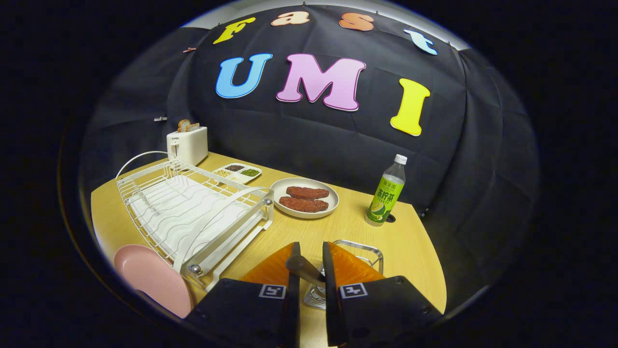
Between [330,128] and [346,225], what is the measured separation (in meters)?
0.434

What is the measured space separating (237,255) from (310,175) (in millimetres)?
517

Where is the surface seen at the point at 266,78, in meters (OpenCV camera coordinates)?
(-0.208, -0.518, 0.533)

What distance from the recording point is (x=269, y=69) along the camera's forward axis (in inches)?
20.21

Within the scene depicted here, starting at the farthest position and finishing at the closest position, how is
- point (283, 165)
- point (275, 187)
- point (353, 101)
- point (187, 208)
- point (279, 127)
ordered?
1. point (283, 165)
2. point (279, 127)
3. point (353, 101)
4. point (275, 187)
5. point (187, 208)

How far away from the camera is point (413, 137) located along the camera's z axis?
56.7 centimetres

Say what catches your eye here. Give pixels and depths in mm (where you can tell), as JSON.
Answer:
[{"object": "wooden table", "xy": [347, 227], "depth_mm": 366}, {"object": "spoon", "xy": [303, 268]}, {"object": "small metal wire basket", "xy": [363, 249]}, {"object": "green bottle", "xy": [386, 193], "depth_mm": 347}, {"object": "white toaster", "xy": [187, 142], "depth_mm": 408}, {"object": "pink plate", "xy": [152, 278]}]

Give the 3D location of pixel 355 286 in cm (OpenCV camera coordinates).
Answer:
(2.3, 6.5, 6.4)

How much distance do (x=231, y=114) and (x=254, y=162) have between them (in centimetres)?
29.6

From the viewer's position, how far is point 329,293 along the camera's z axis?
0.217 feet

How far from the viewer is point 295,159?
67.0 centimetres

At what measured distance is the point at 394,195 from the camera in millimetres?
342

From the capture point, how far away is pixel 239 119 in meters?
0.624

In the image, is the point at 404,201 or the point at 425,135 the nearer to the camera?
the point at 425,135

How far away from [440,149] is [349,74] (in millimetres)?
568

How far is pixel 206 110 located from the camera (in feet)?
2.033

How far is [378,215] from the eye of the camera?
1.222 ft

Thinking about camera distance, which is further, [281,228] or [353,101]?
[353,101]
